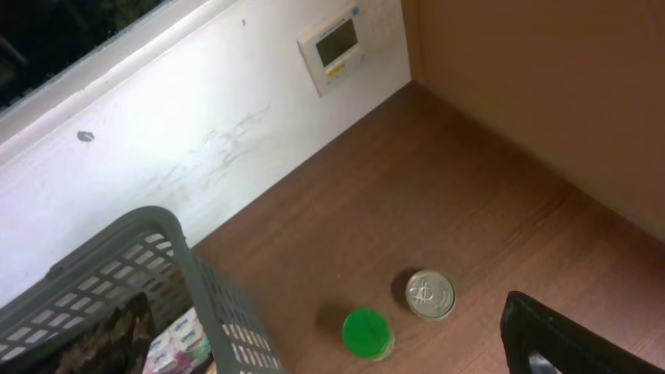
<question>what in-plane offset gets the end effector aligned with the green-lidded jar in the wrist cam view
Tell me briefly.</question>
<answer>Needs 5.3 centimeters right and 31.7 centimeters down to point at the green-lidded jar.</answer>
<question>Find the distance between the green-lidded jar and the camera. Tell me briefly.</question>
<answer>It's roughly 47.1 centimeters from the lens.</answer>
